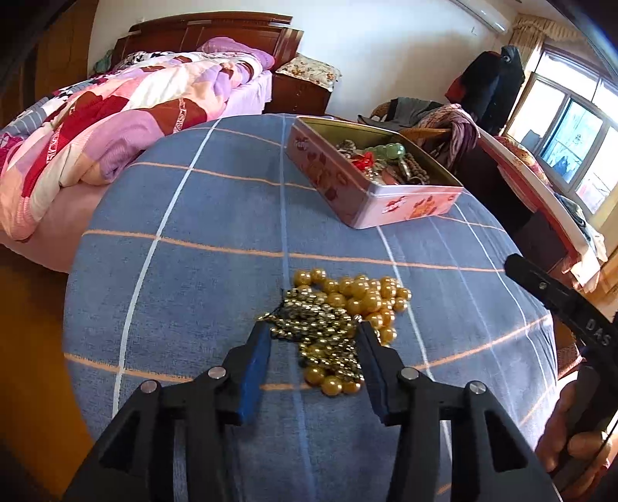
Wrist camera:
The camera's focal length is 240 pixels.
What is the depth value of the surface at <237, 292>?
13.4 centimeters
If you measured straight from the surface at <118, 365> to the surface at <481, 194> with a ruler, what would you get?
175.8 centimeters
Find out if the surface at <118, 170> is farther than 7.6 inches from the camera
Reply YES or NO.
YES
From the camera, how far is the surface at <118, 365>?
7.9 centimeters
